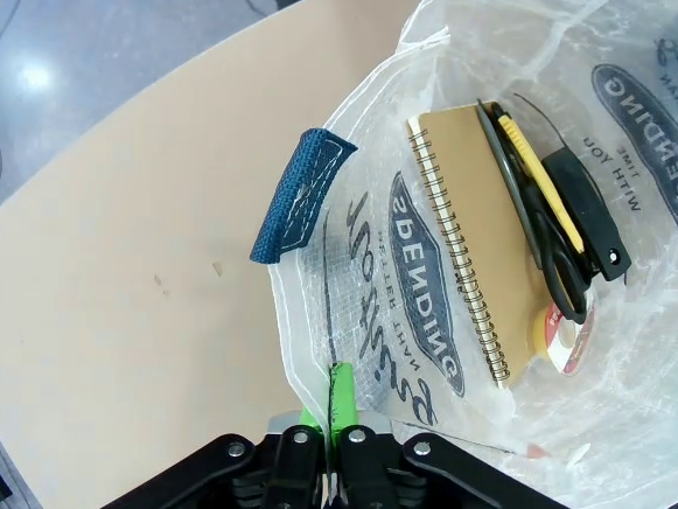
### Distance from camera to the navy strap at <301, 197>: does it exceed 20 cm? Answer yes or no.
No.

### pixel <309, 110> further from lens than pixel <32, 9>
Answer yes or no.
No.

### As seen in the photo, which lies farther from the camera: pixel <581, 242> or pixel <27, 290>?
Pixel <27, 290>.

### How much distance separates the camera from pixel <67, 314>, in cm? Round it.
Approx. 36 cm.

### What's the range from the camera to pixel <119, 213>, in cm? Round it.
Approx. 37 cm.

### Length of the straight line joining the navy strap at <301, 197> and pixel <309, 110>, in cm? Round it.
Approx. 28 cm.

